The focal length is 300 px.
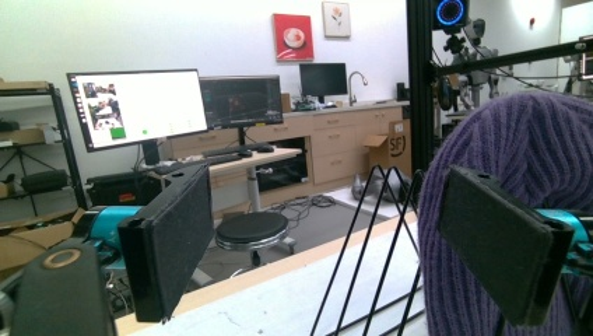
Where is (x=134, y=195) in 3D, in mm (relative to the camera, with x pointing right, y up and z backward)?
(-1345, -229, -2510)

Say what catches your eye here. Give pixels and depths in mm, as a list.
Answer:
- beanie (504, 140): 164 mm

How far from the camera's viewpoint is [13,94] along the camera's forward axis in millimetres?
2227

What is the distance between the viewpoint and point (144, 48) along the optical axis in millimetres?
2795

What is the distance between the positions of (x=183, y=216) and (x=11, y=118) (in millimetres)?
3248

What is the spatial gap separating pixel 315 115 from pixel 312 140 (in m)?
0.251

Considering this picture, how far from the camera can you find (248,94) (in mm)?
1973

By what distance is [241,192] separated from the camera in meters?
2.125

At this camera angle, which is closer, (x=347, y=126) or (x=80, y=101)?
(x=80, y=101)

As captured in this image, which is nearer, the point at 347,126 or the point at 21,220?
the point at 21,220

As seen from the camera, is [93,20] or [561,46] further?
[93,20]

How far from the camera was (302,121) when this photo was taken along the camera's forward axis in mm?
2951

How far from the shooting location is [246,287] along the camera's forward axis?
46.4 centimetres

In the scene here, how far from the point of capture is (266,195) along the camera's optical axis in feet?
9.481

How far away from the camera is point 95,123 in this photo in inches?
56.36

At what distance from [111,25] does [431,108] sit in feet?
9.011

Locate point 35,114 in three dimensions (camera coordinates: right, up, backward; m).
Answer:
(-2.140, 0.439, -2.467)

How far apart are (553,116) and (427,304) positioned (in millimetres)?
128
